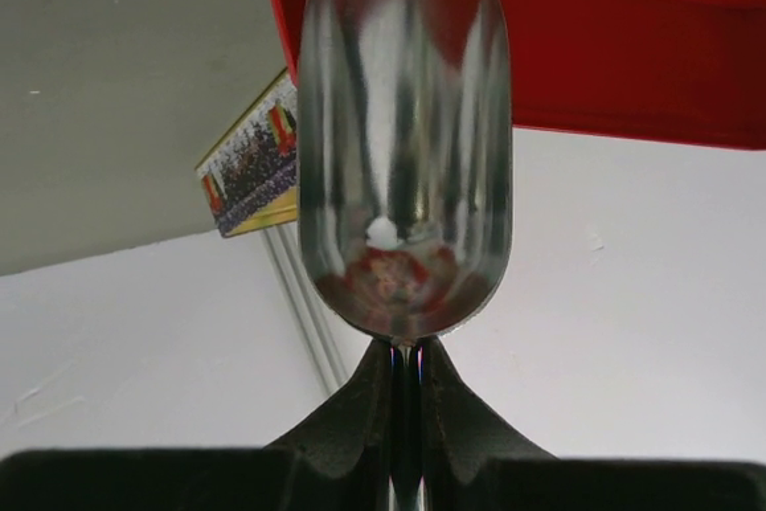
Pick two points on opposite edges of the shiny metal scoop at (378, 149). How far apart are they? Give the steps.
Real size ≈ 4.9 cm
Edges: (298, 149), (510, 149)
Size in the image = 510 - 298 = 212 px
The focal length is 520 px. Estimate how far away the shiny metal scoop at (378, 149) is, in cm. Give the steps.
Depth = focal length · real size / size in the image = 520 · 4.9 / 212 = 12.0 cm
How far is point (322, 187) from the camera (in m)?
0.118
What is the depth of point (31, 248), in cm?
42.4
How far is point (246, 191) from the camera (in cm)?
34.3
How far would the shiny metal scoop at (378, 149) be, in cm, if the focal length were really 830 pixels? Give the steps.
Depth = focal length · real size / size in the image = 830 · 4.9 / 212 = 19.2 cm
